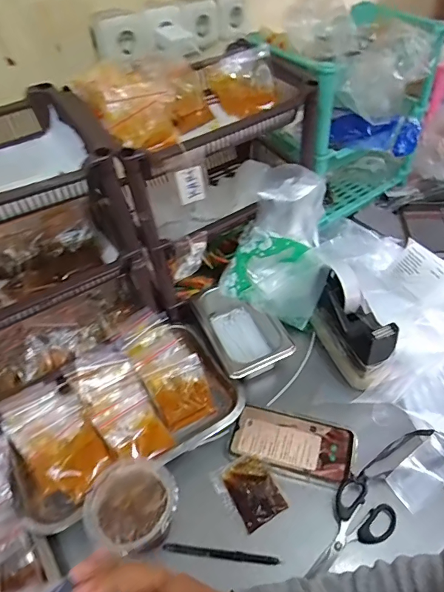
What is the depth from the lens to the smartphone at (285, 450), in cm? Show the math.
Opposite edges: (234, 430), (352, 461)
Physical span across the view ~ 16.3 cm
Span in the image = sqrt((352 - 234)**2 + (461 - 430)**2) = 122 px
Focal length ~ 420 px
Distance = focal length * physical span / span in the image = 420 * 16.3 / 122 = 56.1 cm
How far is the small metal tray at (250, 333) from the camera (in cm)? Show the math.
Opposite edges: (218, 287), (266, 371)
Physical span across the view ~ 15.1 cm
Span in the image = sqrt((266 - 218)**2 + (371 - 287)**2) = 97 px
Distance = focal length * physical span / span in the image = 420 * 15.1 / 97 = 65.4 cm
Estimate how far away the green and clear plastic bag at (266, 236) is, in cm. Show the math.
Opposite edges: (317, 174), (260, 311)
Physical span across the view ~ 22.7 cm
Span in the image = sqrt((317 - 260)**2 + (311 - 174)**2) = 148 px
Distance = focal length * physical span / span in the image = 420 * 22.7 / 148 = 64.4 cm
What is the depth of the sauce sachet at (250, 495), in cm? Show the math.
Opposite edges: (231, 462), (272, 519)
Physical span across the view ~ 8.8 cm
Span in the image = sqrt((272 - 231)**2 + (519 - 462)**2) = 70 px
Distance = focal length * physical span / span in the image = 420 * 8.8 / 70 = 52.8 cm
